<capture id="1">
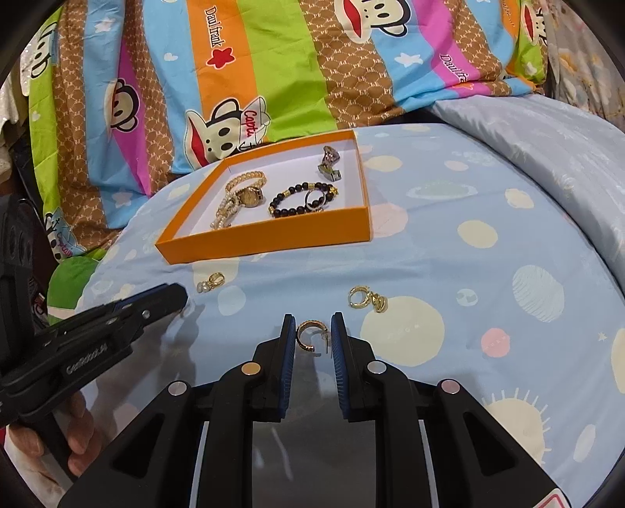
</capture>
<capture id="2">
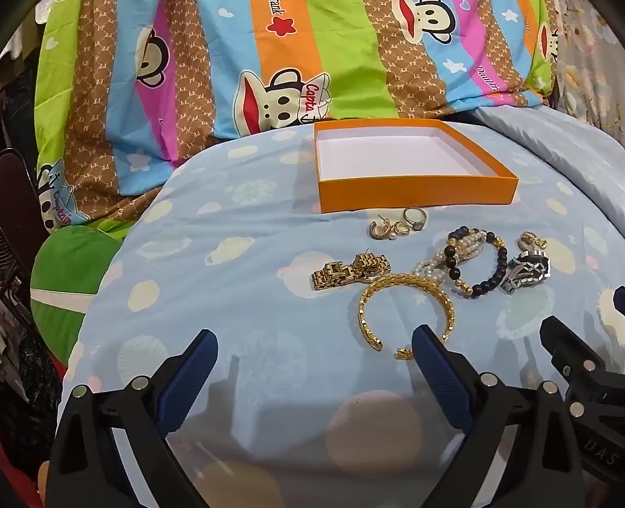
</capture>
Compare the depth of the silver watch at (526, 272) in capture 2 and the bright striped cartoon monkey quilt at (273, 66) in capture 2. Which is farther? I think the bright striped cartoon monkey quilt.
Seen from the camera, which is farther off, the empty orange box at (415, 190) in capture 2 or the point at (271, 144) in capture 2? My answer is the point at (271, 144) in capture 2.
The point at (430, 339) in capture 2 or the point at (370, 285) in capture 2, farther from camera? I'd go with the point at (370, 285) in capture 2.
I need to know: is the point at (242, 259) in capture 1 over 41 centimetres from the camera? no
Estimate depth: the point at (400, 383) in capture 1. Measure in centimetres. The point at (400, 383) in capture 1 sits about 6.6 centimetres away.
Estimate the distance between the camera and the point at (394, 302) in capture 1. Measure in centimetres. 14.1 centimetres, roughly.
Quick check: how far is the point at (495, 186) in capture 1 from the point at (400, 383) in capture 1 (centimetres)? Close to 24.0 centimetres.
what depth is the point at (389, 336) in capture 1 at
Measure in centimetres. Roughly 12.7 centimetres from the viewpoint.
